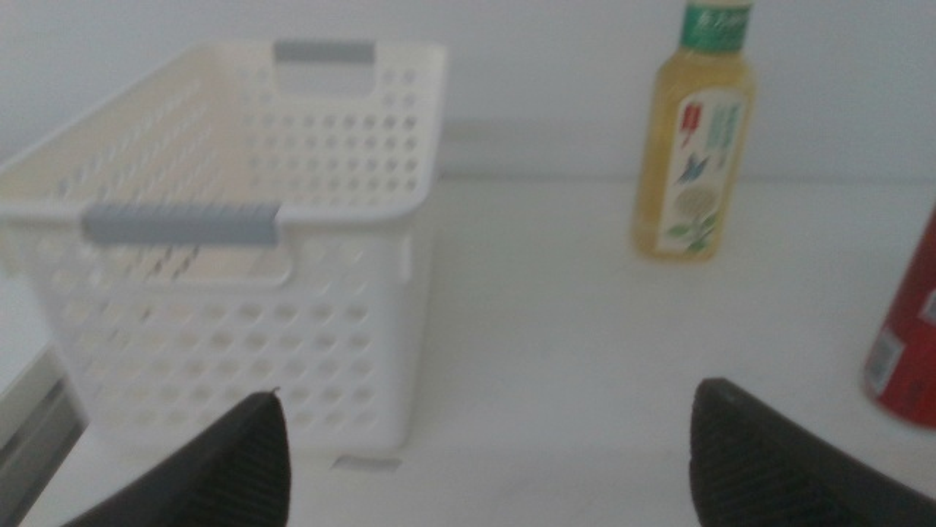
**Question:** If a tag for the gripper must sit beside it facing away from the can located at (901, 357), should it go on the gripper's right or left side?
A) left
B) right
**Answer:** A) left

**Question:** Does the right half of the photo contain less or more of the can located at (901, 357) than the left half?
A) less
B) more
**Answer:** B) more

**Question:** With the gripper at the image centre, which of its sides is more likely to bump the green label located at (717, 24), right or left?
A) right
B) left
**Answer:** A) right

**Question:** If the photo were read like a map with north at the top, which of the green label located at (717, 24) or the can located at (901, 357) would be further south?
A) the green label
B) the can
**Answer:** B) the can

